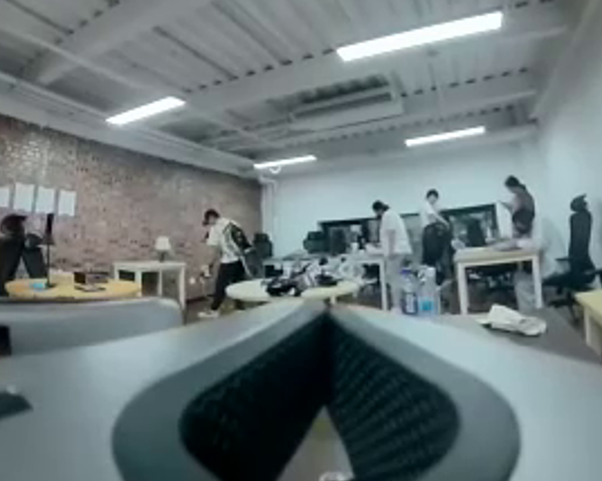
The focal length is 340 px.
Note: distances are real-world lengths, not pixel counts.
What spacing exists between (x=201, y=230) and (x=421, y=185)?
3866mm

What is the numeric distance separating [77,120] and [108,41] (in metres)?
2.028

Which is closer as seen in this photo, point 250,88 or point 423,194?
point 250,88

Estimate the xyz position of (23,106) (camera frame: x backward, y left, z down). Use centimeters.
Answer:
(-323.8, 334.4, -132.1)

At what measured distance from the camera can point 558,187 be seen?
4.016 meters

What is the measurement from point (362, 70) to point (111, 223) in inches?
154.52

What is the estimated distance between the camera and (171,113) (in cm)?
429.5

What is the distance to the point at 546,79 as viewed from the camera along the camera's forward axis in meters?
3.268

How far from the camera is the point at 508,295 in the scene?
443.5 centimetres

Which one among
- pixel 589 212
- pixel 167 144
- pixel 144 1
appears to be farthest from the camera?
pixel 167 144

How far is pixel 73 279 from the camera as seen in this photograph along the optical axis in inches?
101.49

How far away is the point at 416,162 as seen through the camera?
5.103 meters

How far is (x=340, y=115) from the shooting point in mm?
4222

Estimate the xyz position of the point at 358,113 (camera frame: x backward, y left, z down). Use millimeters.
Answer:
(-4133, -743, -1621)

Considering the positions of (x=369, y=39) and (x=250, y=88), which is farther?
(x=250, y=88)

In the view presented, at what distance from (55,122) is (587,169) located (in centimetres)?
628.3

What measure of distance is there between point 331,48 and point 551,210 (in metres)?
4.153

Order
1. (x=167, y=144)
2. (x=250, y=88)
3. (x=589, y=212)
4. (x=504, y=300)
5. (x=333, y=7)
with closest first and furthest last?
(x=333, y=7), (x=589, y=212), (x=250, y=88), (x=504, y=300), (x=167, y=144)

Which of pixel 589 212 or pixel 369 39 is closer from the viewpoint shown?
pixel 369 39

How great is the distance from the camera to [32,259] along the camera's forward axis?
2885 mm

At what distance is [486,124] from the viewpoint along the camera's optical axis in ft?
15.244

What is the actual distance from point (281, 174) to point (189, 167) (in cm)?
165.0

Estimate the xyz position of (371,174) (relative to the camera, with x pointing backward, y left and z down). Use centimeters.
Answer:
(-539.0, -115.3, -104.6)
